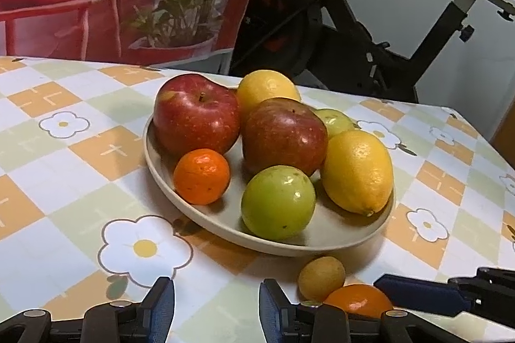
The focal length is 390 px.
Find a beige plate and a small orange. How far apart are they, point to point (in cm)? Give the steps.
Beige plate: pixel (334, 229), depth ≈ 27.0 cm
Small orange: pixel (200, 174), depth ≈ 24.6 cm
Difference in the image plane ≈ 10.1 cm
Depth difference = 27.0 − 24.6 = 2.4 cm
Total distance = √(difference in the image plane² + depth difference²) = √(10.1² + 2.4²) = 10.4 cm
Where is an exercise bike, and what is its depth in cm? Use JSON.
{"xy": [285, 35], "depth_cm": 125.7}
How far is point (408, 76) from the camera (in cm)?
104.6
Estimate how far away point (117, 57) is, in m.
0.97
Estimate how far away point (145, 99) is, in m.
0.37
